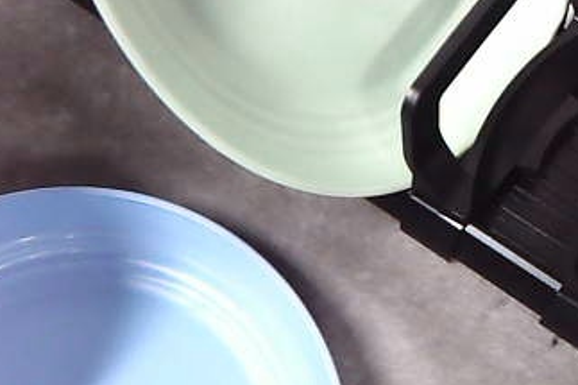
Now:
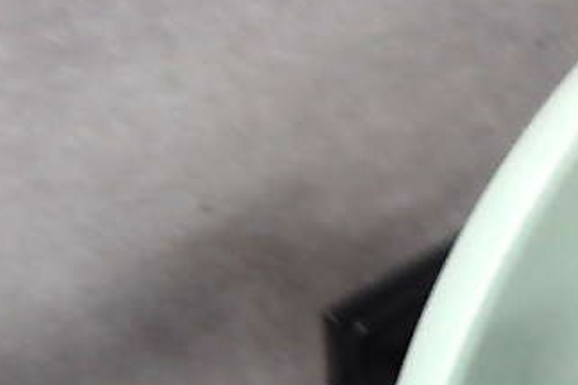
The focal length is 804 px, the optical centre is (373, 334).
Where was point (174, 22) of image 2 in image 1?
out of view
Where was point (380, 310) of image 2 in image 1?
out of view
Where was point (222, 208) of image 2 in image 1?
out of view
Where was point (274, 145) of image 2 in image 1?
out of view
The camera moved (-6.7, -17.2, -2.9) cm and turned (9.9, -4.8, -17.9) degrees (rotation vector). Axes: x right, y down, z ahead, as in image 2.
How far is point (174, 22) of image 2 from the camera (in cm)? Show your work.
In image 1: out of view, so can't triangulate
Depth by eye ≈ 53.1 cm
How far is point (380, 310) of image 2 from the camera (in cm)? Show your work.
In image 1: out of view, so can't triangulate
Depth by eye ≈ 35.1 cm
